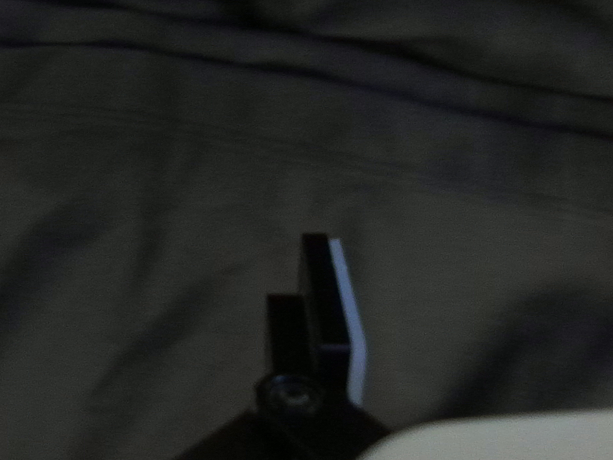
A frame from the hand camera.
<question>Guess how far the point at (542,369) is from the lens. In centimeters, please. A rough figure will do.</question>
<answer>23 cm, roughly.</answer>
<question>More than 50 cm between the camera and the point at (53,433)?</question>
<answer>no</answer>
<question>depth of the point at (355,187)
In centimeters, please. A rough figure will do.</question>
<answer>I'd say 22 cm.</answer>
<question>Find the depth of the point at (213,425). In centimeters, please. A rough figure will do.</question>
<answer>24 cm or so.</answer>
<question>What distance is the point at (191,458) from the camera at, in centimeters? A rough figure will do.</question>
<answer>10 cm, roughly.</answer>
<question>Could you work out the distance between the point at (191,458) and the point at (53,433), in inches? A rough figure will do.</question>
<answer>That's roughly 7 in.</answer>
